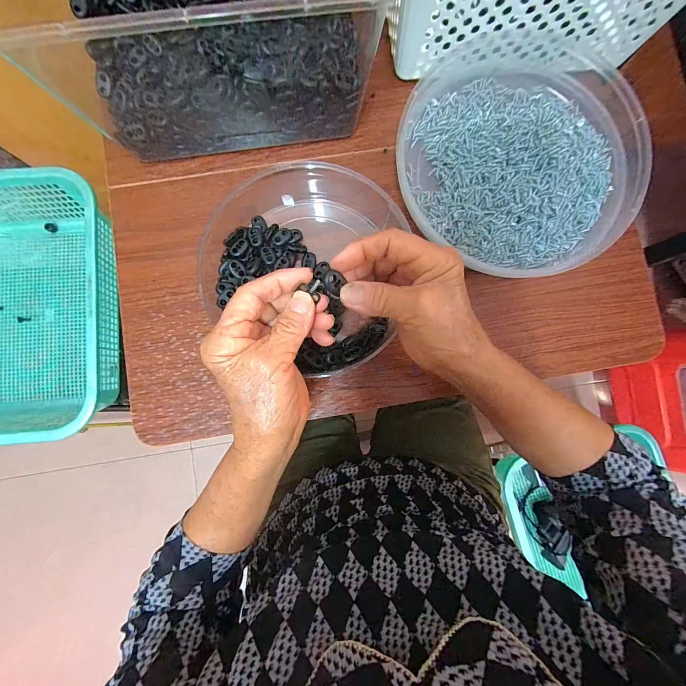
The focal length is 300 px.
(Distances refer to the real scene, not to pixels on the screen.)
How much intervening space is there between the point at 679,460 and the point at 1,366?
1.654 m

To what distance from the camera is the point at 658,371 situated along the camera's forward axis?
70.5cm

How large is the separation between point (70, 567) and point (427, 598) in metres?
1.304

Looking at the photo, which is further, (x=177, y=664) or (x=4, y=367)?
(x=4, y=367)

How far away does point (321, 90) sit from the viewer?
280 millimetres

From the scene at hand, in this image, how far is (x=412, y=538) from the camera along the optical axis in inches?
9.58

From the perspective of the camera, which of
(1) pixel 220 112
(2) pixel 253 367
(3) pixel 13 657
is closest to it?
(2) pixel 253 367

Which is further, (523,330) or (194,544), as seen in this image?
(523,330)

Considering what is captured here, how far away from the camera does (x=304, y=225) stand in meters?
0.331

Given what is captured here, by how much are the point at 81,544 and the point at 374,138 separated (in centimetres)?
141.0

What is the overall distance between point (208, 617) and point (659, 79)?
2.991 ft

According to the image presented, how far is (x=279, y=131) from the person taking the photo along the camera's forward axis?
322mm

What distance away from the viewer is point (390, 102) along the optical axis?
1.152 ft

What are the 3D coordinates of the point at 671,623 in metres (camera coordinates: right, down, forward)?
(0.178, 0.152, 0.162)

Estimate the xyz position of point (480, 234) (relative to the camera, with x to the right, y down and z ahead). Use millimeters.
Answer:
(139, -110, 302)

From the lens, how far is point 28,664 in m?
0.873

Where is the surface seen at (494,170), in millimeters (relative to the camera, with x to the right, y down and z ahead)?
(147, -167, 290)

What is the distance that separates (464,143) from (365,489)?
381 mm

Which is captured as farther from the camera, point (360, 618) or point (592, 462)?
point (592, 462)

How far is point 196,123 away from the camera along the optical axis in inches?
11.58

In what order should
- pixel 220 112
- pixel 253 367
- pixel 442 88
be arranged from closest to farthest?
pixel 253 367
pixel 220 112
pixel 442 88

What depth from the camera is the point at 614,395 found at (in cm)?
81.2

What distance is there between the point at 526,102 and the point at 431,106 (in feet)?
0.346
